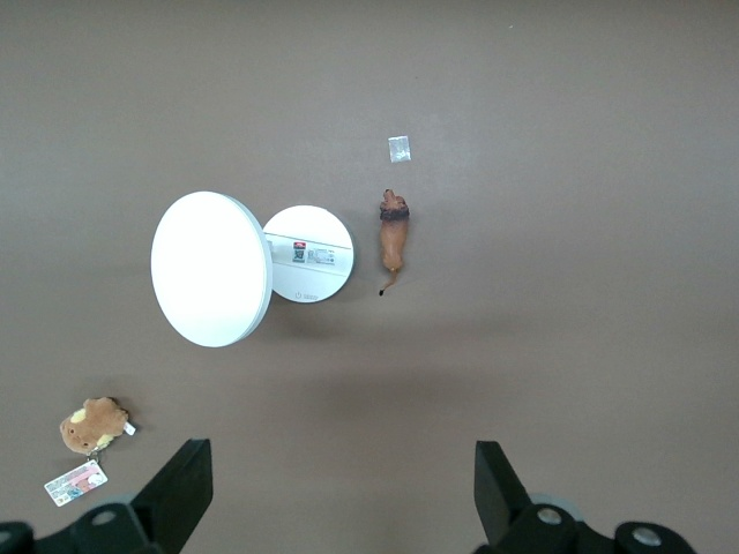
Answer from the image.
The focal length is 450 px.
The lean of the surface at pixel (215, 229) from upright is 68°.
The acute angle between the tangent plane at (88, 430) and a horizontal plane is 18°.
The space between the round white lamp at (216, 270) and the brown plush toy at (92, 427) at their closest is 25.1 cm.
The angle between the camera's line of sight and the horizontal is 83°.
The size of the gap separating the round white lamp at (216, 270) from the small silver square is 9.9 cm.
